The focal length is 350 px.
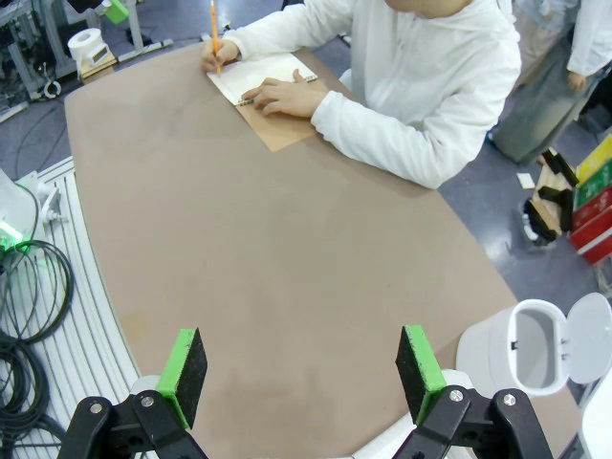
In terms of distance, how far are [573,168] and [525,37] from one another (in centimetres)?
143.9

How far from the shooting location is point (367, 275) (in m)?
0.537

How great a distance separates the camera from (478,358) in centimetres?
42.7

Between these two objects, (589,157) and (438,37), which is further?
(589,157)

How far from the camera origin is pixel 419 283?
0.543 m

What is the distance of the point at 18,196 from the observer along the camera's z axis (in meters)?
0.575

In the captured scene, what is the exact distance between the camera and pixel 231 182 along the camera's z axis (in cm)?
57.9

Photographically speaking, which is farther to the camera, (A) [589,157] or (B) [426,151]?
(A) [589,157]

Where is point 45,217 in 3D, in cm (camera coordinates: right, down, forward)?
(-57.7, -5.0, 61.7)

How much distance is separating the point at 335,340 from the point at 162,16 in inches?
115.25

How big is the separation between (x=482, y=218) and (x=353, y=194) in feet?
4.755

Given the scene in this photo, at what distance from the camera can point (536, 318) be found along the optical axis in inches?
16.94

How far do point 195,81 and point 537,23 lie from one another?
61.71 inches

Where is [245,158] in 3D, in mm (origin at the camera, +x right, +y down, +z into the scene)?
(-109, -146, 604)

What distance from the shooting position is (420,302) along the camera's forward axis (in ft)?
1.731

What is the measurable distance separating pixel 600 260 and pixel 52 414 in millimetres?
2691

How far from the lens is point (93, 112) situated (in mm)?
615

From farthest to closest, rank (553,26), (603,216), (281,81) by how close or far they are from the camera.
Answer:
(603,216) > (553,26) > (281,81)

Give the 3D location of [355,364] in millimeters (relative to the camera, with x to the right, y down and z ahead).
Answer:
(70, 178, 473)

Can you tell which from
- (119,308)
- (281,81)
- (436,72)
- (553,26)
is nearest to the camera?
(119,308)

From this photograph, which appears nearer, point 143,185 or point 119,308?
point 119,308

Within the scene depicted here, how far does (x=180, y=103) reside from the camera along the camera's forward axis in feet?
2.125

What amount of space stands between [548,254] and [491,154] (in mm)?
740
